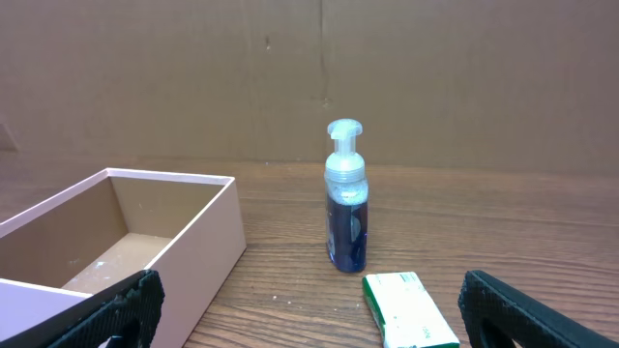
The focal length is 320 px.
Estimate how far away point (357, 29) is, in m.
0.525
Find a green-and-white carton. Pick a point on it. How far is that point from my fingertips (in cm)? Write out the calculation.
Where the fingertips would meet: pixel (306, 288), depth ≈ 9.5 cm
Green-and-white carton: pixel (411, 323), depth ≈ 26.0 cm
Forward = object depth - fingertip depth = 26.0 - 9.5 = 16.5 cm
Right of the fingertips ≈ 8.8 cm
Down from the fingertips ≈ 9.1 cm
Distance = √(forward² + right² + down²) = √(16.5² + 8.8² + 9.1²) = 20.8 cm
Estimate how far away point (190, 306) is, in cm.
28.9
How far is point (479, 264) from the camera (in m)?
0.359
